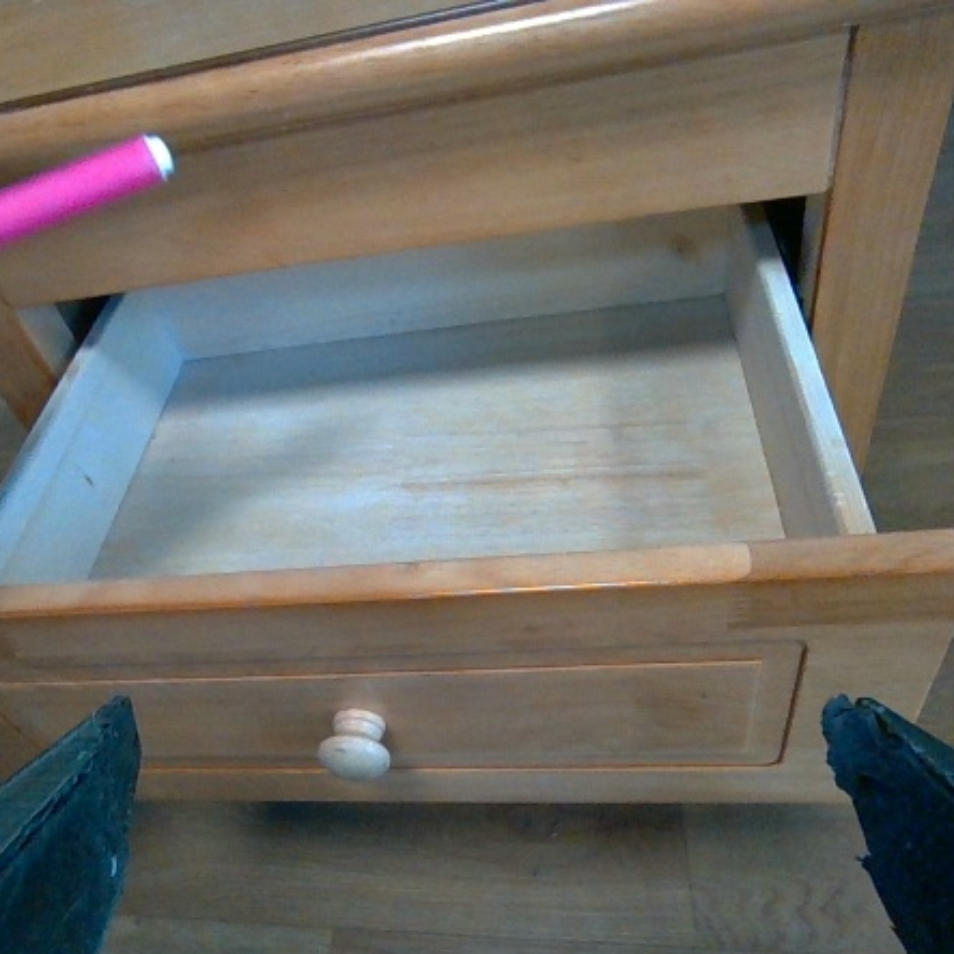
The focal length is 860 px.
the drawer located at (x=511, y=496) distance along gripper axis: 28.8 centimetres
the round knob distance along gripper axis: 13.7 centimetres
horizontal and vertical TCP correction for the round knob: 2.6 centimetres to the left, 14.2 centimetres down
left/right shift for the drawer located at (x=511, y=496): 4.2 centimetres to the right
